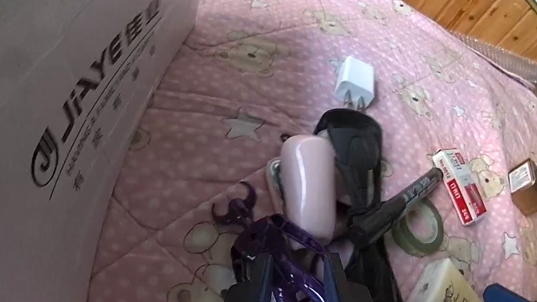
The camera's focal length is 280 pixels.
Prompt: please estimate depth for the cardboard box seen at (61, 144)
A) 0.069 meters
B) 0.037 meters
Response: A

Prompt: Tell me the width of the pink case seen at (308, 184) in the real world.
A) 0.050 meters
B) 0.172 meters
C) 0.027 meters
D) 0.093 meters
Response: C

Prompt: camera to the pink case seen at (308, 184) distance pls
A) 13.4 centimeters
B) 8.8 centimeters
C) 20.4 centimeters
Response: A

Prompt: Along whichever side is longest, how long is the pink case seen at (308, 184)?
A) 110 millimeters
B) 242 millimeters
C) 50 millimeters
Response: C

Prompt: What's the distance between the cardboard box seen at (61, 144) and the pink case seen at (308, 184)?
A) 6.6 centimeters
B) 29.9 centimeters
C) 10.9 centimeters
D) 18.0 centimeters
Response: C

